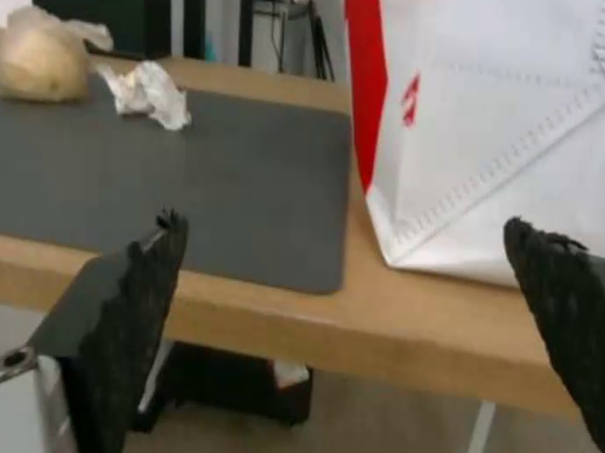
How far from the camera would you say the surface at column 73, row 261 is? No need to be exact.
0.25 metres
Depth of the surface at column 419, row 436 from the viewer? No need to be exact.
1.29 metres
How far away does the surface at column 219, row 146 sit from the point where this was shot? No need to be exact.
0.43 metres
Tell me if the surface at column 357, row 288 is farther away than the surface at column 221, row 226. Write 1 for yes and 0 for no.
0
